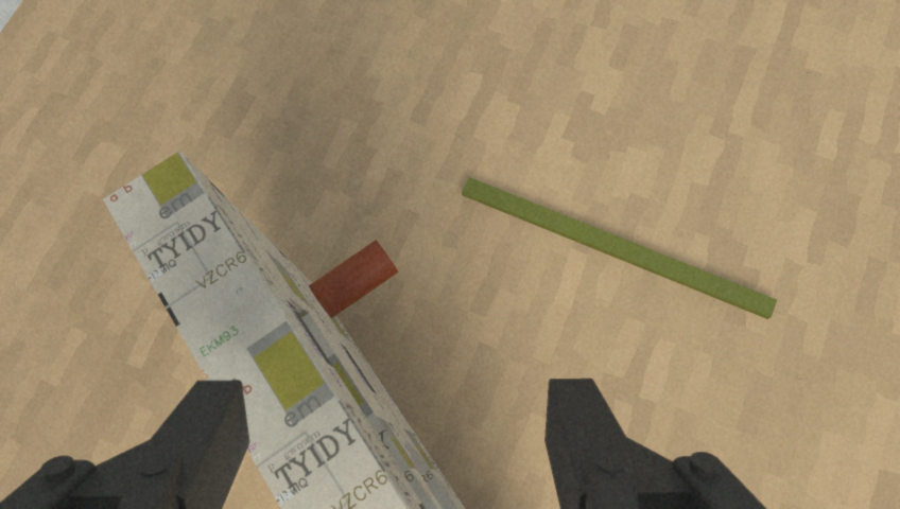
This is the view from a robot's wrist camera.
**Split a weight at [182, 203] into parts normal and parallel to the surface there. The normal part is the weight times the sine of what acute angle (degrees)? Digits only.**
90

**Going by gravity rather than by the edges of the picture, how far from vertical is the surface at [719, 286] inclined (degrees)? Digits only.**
90

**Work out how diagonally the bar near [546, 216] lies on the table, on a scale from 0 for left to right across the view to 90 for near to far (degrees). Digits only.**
25

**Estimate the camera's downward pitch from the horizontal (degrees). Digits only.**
72

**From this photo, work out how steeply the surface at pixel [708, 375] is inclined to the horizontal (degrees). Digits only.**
0

